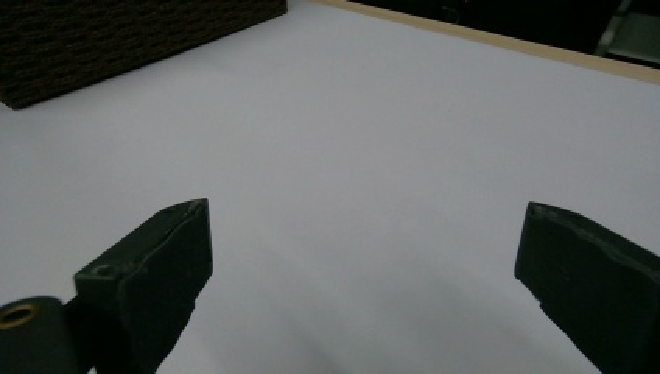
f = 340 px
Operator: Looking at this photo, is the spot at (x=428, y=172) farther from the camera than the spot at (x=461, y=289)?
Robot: Yes.
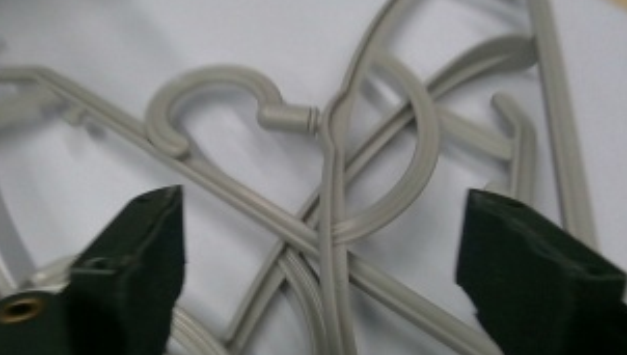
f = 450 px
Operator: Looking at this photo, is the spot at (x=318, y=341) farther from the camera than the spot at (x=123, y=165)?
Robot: No.
